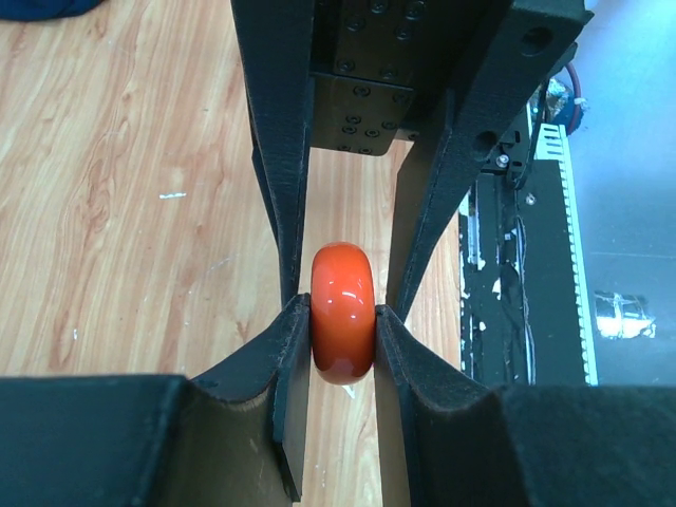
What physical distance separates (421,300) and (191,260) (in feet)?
0.737

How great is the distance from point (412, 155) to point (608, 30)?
1.808ft

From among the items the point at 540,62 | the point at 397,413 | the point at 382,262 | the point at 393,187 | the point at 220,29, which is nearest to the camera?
the point at 397,413

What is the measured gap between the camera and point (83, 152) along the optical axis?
42.5 cm

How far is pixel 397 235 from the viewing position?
173mm

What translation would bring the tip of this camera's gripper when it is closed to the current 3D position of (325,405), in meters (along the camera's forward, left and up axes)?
(0.212, 0.016, -0.111)

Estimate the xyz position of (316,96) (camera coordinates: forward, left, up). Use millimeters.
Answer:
(152, 10, 59)

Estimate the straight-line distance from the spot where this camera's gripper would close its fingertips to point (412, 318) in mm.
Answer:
254

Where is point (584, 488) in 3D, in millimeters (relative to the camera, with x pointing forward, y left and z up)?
(29, -17, -16)

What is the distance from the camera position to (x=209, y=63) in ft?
1.550

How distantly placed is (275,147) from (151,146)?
14.38 inches

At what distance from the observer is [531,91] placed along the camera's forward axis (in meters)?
0.117

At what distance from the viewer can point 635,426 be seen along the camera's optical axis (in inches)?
1.25

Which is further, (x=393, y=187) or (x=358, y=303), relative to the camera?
(x=393, y=187)

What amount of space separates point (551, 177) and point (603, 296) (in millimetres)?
136

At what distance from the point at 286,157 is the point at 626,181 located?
1.543ft

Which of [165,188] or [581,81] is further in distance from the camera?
[581,81]

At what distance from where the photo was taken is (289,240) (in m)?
0.144

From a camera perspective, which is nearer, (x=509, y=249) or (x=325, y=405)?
(x=325, y=405)

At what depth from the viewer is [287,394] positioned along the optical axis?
8.1cm

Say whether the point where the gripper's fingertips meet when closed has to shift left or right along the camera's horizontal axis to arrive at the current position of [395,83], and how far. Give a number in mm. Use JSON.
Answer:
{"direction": "right", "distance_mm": 18}

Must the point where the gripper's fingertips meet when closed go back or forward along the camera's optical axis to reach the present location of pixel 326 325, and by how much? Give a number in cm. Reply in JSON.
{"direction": "back", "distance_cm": 2.6}

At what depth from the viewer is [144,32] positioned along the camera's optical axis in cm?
48.2

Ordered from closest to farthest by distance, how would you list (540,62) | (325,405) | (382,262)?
(540,62) → (325,405) → (382,262)

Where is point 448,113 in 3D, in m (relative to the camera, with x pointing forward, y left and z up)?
(0.126, -0.032, 0.044)

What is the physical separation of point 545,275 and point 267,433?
0.406 meters

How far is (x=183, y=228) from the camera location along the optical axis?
0.406 meters
